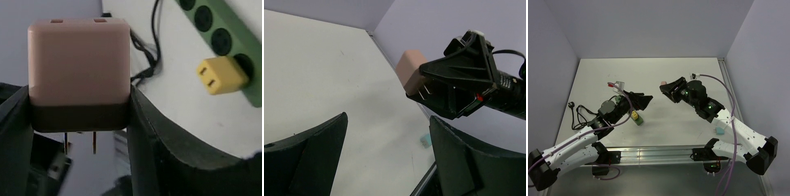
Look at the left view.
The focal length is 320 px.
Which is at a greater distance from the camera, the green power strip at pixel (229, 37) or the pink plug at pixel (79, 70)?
The green power strip is the farther one.
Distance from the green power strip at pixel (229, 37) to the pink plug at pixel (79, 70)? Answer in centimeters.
~32.6 centimeters
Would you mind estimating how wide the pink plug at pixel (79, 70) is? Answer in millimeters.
Probably around 40 millimeters.
